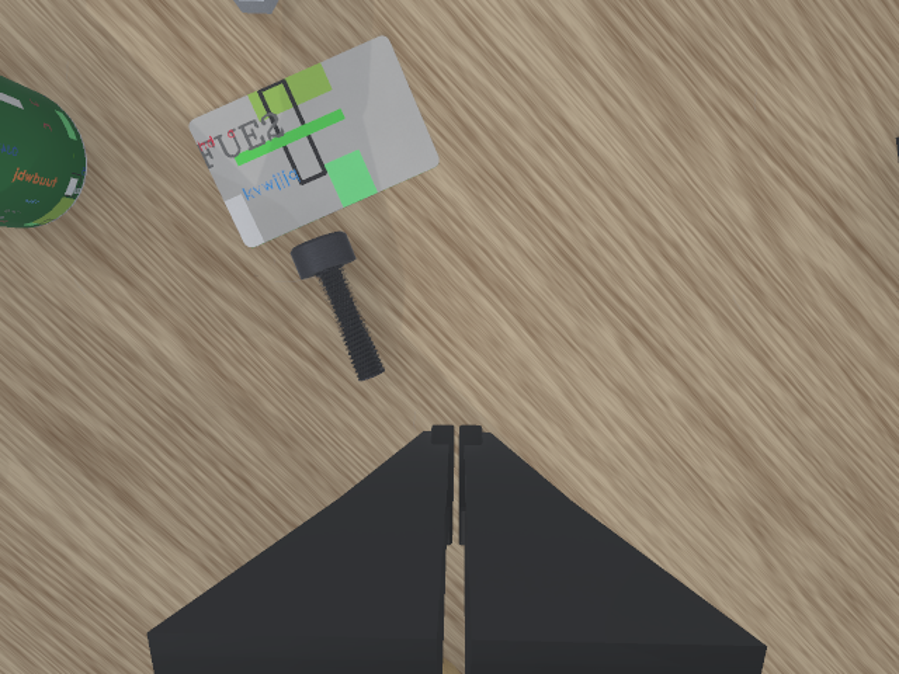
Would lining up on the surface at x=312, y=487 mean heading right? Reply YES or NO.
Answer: NO
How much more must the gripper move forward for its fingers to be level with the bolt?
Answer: 82 millimetres
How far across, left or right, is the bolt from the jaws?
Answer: left: 48 millimetres
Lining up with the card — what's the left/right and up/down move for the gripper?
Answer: left: 57 millimetres; up: 73 millimetres
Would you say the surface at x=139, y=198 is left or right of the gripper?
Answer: left
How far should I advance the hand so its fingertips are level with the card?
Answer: 110 millimetres
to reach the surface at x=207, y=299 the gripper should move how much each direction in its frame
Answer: left: 103 millimetres; up: 12 millimetres; forward: 99 millimetres
